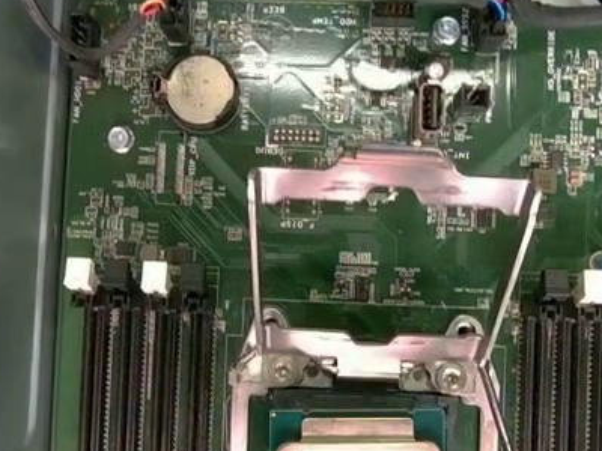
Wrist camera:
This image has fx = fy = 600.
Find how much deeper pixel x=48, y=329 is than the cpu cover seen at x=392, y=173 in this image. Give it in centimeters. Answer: 4.8 centimeters
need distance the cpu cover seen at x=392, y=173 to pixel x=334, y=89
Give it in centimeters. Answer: 6.2 centimeters
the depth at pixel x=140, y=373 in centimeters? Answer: 16.9 centimeters
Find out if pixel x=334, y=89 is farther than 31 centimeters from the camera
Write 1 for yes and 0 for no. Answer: 0
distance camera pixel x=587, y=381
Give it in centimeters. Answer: 16.2 centimeters
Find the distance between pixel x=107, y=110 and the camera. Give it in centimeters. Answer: 17.9 centimeters
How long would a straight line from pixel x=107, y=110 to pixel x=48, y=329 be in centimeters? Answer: 6.6 centimeters
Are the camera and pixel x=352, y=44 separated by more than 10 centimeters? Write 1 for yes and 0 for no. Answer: 1
